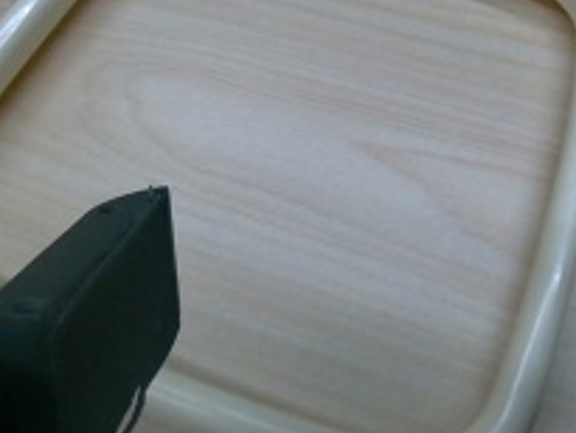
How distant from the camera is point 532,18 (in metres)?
0.181

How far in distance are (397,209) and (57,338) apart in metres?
0.106

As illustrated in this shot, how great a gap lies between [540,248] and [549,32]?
7.6 cm

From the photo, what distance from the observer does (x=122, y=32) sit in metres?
0.187

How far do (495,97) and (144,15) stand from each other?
10.9 cm

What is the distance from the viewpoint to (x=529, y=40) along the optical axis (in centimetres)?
17.7

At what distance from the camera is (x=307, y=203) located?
0.159m

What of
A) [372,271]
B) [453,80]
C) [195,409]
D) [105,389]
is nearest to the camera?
[105,389]

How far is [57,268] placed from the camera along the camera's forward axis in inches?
2.92

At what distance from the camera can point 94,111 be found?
17.6 centimetres

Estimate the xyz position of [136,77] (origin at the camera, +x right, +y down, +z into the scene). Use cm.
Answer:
(-4.3, -4.0, 18.0)

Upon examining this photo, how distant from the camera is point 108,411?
3.09 inches

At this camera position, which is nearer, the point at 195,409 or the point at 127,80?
the point at 195,409

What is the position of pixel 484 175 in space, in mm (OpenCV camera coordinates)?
(53, -11, 159)

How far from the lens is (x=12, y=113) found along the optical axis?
6.96 inches

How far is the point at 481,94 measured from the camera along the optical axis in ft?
0.558

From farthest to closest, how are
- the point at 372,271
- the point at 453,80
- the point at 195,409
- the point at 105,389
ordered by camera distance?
the point at 453,80 > the point at 372,271 > the point at 195,409 > the point at 105,389

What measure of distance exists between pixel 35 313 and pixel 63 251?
1.3 centimetres

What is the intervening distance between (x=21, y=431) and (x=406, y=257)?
10.1cm

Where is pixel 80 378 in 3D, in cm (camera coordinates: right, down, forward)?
(-2.3, 1.8, 7.1)

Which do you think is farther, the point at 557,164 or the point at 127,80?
the point at 127,80

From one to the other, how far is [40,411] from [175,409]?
0.214ft

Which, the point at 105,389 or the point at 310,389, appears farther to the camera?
the point at 310,389
